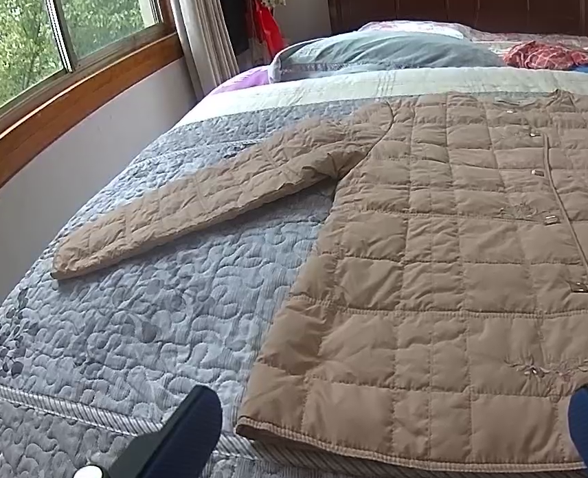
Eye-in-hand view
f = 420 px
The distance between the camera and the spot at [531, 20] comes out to 221.8 cm.
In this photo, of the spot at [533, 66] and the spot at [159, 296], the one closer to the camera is the spot at [159, 296].
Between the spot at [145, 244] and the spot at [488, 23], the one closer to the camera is the spot at [145, 244].
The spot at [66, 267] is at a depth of 49.2 cm.
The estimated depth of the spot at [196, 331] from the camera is 37.3 cm.
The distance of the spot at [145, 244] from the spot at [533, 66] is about 171.7 cm.
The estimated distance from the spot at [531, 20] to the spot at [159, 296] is 287.0 cm.
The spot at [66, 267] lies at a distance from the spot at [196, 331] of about 24.6 cm.
